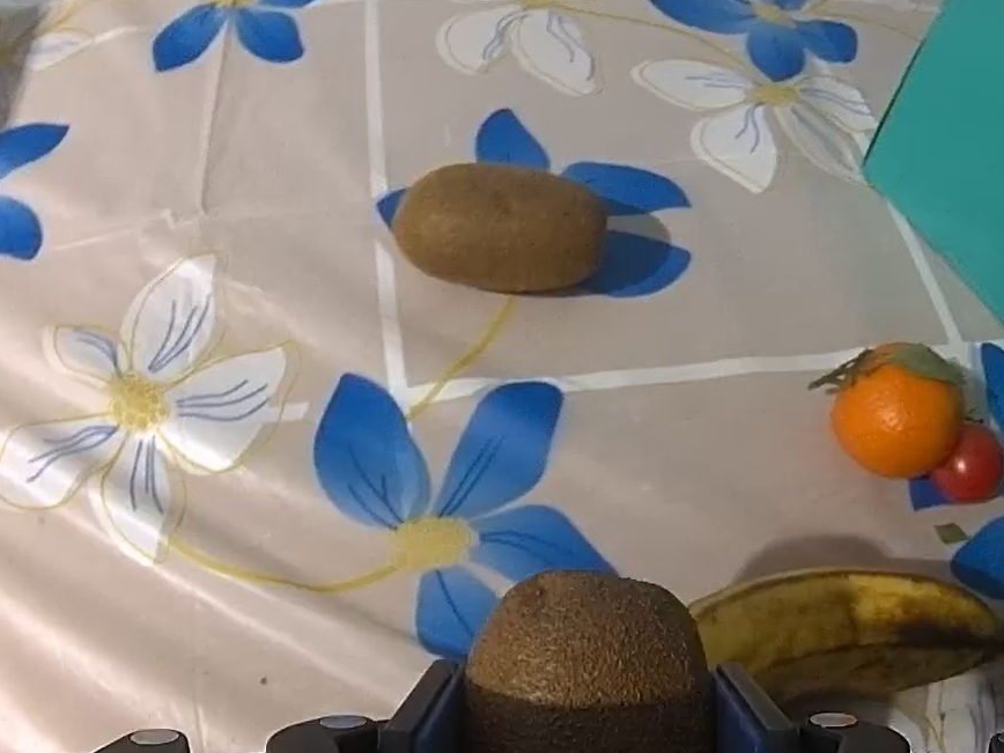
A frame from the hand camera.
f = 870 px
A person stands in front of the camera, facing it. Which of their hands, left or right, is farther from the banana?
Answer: Right
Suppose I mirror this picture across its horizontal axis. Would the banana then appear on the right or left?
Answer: Right
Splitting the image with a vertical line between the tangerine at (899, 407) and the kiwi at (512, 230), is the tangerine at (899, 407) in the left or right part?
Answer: Right
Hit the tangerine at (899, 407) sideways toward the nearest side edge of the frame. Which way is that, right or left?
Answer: Right
